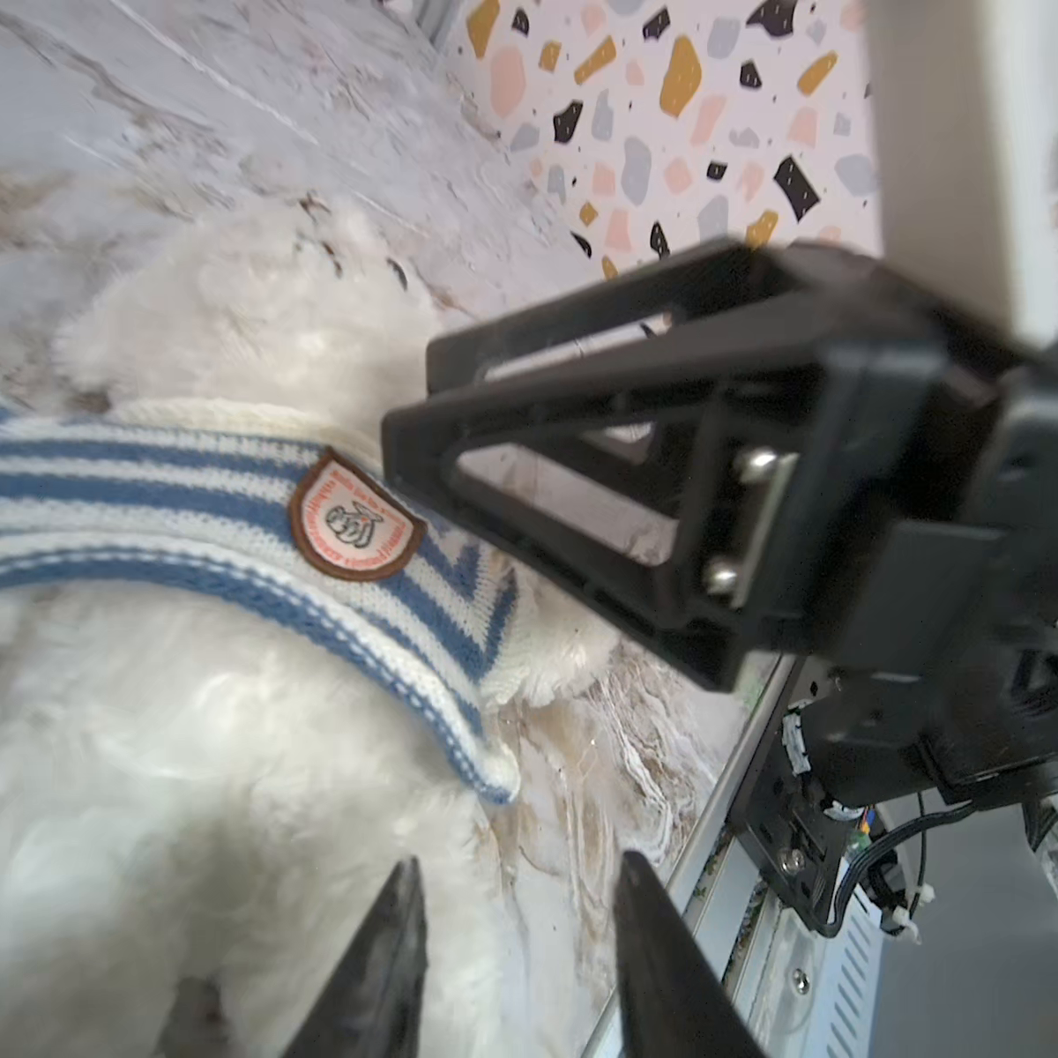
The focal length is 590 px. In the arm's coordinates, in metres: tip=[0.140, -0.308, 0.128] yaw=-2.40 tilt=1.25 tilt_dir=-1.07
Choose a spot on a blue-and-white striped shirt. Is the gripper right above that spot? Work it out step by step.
Blue-and-white striped shirt: at (97, 512)
Where the gripper would land: (268, 990)
Gap right in the picture ≈ -0.079 m
Gap up in the picture ≈ 0.064 m
Picture right, in the arm's axes = (cos(yaw), sin(yaw)) = (cos(-2.40), sin(-2.40)) = (-0.737, -0.675)
Picture up, in the arm's axes = (-sin(yaw), cos(yaw)) = (0.675, -0.737)
Move = gap right * picture right + gap up * picture up = -0.079 * (-0.737, -0.675) + 0.064 * (0.675, -0.737) = (0.101, 0.006) m
New position = tip + move = (0.140, -0.308) + (0.101, 0.006) = (0.241, -0.302) m
Length of the move = sqrt(0.101^2 + 0.006^2) = 0.101 m
Lined up (within 0.02 m)? 0.101 >= 0.02, so no
